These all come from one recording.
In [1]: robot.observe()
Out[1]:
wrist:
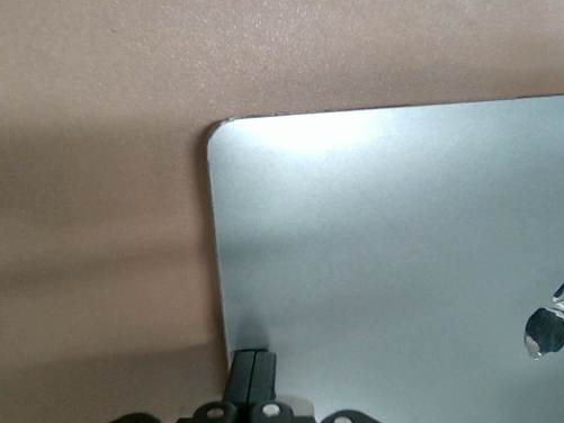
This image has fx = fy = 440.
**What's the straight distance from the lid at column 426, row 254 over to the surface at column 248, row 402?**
Around 9.2 centimeters.

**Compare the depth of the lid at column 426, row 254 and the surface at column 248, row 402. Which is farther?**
The lid at column 426, row 254.

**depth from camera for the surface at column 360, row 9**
Around 14.7 centimeters.

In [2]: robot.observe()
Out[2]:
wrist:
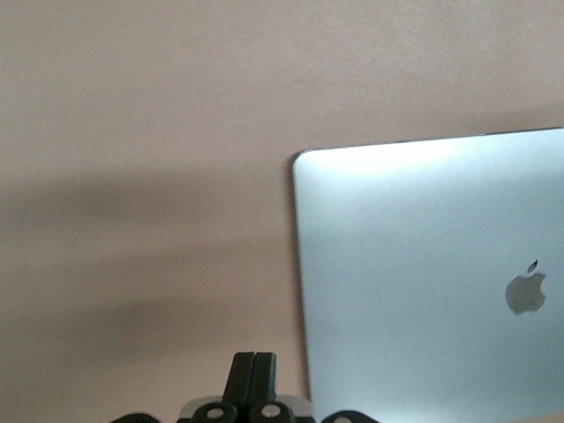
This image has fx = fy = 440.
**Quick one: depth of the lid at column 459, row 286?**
Around 29.1 centimeters.

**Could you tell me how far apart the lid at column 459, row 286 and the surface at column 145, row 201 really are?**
Around 20.9 centimeters.

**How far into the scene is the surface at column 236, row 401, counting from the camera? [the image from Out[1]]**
Around 12.6 centimeters.

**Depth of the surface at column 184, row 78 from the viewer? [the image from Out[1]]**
Around 13.5 centimeters.

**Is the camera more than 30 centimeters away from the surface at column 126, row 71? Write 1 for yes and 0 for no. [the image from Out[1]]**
0

